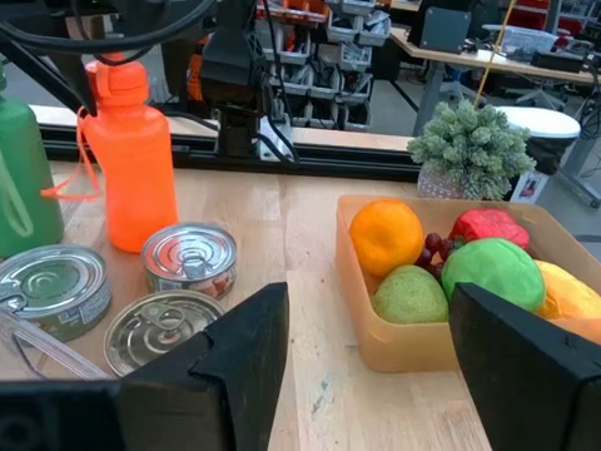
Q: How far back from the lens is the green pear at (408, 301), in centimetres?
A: 31.9
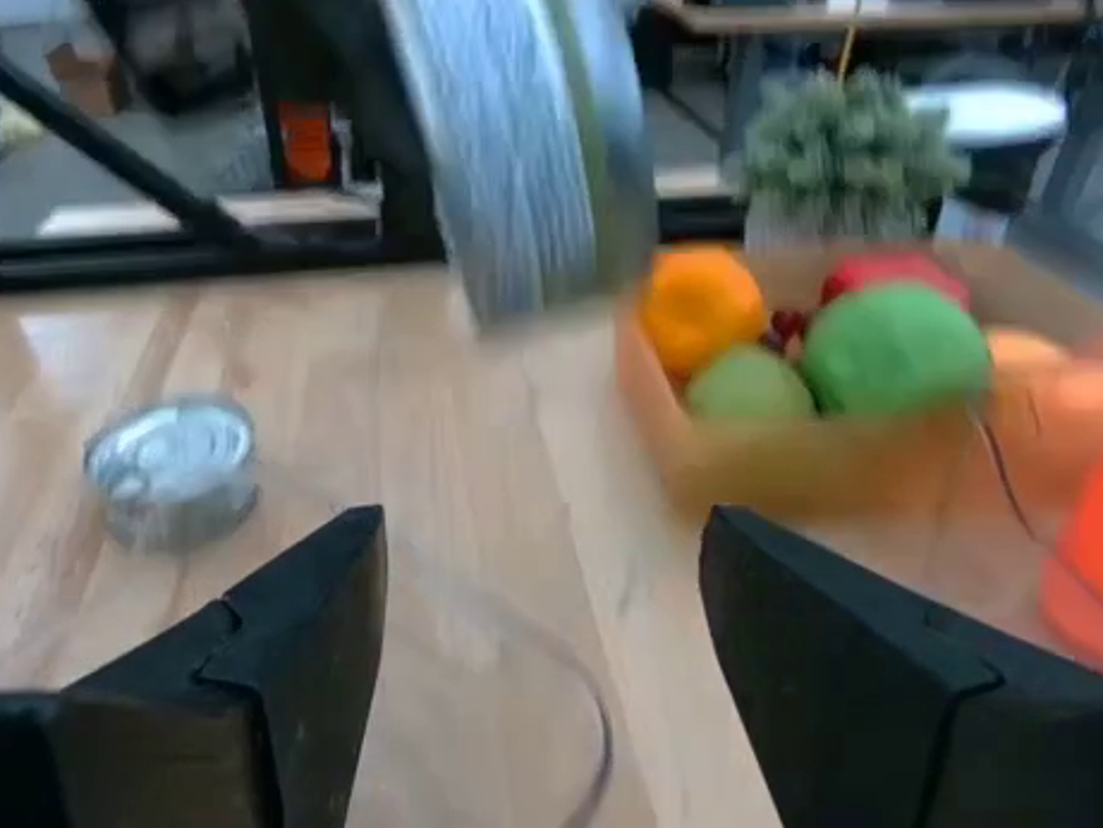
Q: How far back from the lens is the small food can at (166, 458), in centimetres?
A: 38.6
